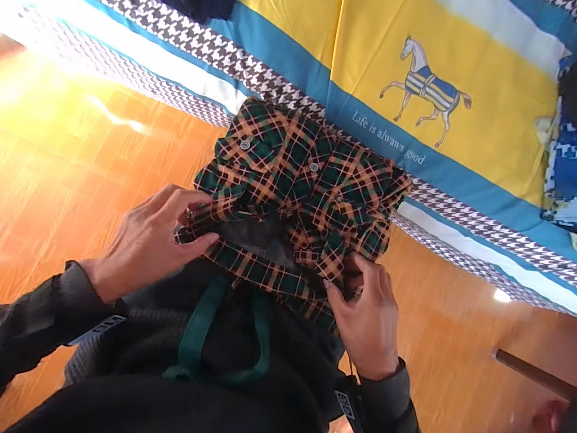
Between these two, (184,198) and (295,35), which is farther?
(295,35)

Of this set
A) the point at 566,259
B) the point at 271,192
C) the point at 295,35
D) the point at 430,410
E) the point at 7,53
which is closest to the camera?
the point at 271,192

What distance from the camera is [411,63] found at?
18.73 inches

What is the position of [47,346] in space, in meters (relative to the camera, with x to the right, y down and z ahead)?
(-0.261, 0.141, 0.283)

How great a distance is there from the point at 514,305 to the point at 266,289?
1270mm

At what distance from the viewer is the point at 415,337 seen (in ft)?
3.433

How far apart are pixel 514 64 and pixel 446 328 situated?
3.170 feet

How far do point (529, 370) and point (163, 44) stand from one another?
1545 millimetres

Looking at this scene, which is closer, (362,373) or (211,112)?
(362,373)

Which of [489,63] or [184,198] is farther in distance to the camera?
[489,63]

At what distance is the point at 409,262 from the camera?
104.0cm

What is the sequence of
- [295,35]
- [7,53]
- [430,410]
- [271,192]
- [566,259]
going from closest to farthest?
[271,192] → [295,35] → [566,259] → [7,53] → [430,410]

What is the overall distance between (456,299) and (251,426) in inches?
43.81

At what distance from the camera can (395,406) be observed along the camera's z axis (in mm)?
312

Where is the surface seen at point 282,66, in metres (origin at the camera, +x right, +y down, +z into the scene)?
(-0.011, -0.258, 0.450)

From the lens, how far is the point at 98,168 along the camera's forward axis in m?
0.880

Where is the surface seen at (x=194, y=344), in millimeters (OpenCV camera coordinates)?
(-116, 158, 325)

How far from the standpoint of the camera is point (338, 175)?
16.49 inches

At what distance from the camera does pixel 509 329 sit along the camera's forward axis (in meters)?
1.101

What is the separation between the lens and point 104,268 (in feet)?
0.966

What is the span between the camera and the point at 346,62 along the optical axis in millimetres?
466

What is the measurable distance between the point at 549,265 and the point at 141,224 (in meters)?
0.794

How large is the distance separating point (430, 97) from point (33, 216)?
1.180 meters
